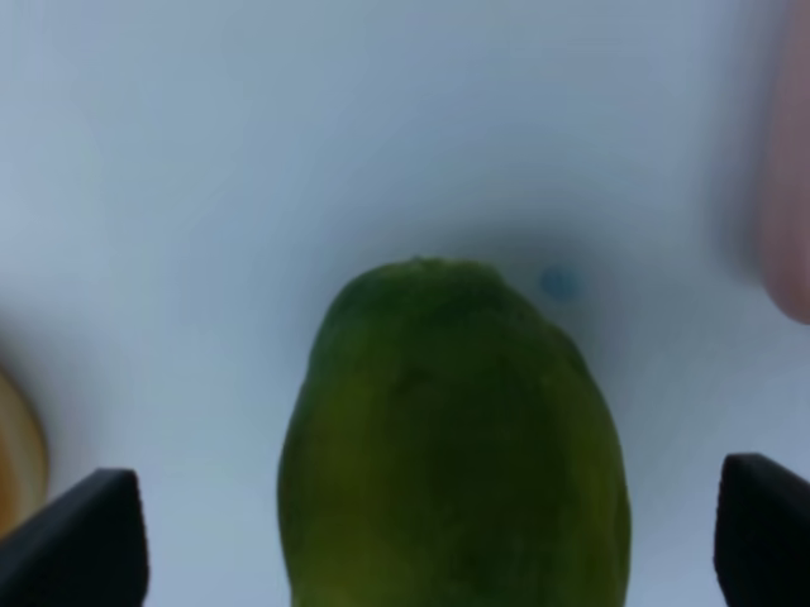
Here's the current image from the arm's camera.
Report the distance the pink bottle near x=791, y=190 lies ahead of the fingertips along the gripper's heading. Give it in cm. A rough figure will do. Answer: 5 centimetres
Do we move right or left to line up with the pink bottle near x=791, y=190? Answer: Right
